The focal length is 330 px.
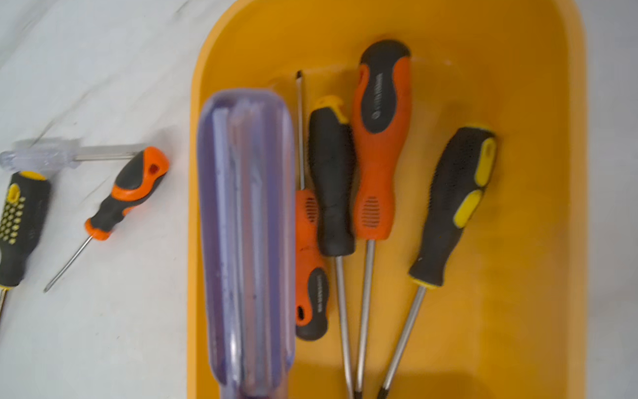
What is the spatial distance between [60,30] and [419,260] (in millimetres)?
325

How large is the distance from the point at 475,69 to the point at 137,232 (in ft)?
0.786

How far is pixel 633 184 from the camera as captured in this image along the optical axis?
206 mm

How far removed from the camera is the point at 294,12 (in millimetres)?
180

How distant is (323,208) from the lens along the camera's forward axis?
197 mm

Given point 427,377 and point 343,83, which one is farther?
point 343,83

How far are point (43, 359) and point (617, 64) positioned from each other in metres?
0.425

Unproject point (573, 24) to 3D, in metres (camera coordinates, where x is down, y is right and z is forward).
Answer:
(-0.060, 0.092, 0.152)

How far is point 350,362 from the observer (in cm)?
20.0

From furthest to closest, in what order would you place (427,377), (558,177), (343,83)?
(343,83)
(427,377)
(558,177)

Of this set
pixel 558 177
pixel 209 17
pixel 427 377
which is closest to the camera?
pixel 558 177

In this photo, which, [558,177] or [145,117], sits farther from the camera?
[145,117]

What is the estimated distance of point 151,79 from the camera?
243 mm

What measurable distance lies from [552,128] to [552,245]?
1.75 inches

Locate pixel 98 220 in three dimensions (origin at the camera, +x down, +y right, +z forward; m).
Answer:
(0.014, -0.161, 0.216)

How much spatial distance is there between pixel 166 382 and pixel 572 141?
26.0 cm

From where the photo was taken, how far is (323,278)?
19.3 centimetres

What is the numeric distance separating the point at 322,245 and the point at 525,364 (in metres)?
0.106

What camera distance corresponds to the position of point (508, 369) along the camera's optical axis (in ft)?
0.576

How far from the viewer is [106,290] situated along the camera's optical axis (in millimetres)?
229

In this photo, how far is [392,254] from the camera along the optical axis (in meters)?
0.209

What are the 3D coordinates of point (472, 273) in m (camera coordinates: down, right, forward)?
(0.040, 0.084, 0.204)
